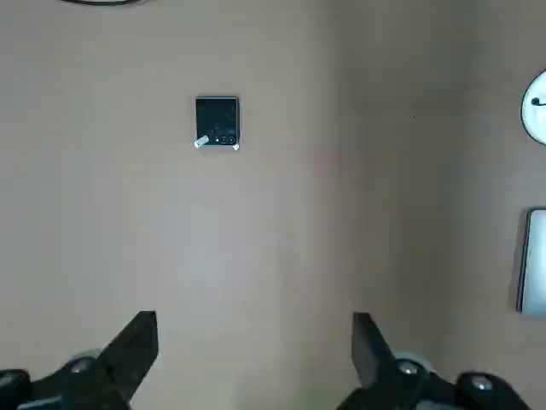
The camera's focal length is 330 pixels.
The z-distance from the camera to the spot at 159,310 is 654mm.
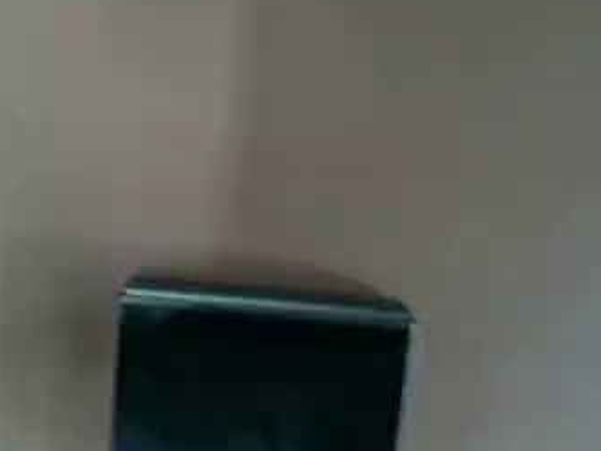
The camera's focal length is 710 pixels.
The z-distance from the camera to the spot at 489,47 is 178mm.
